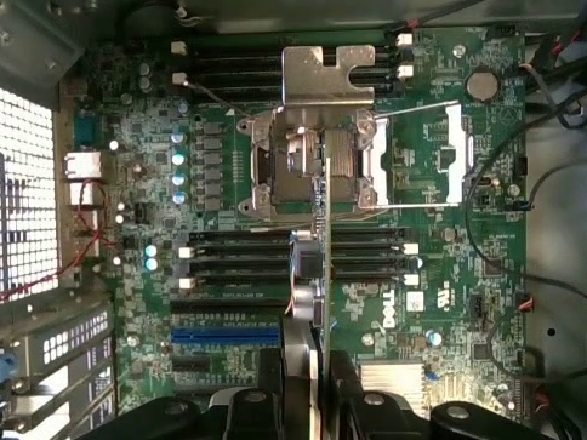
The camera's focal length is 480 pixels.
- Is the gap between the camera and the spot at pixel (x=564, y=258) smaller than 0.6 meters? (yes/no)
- yes
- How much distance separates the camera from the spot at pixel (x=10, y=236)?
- The spot at pixel (x=10, y=236) appears at a camera distance of 0.238 meters.
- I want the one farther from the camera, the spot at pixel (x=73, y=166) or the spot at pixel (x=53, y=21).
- Between the spot at pixel (x=73, y=166) and the spot at pixel (x=53, y=21), the object deeper in the scene is the spot at pixel (x=73, y=166).
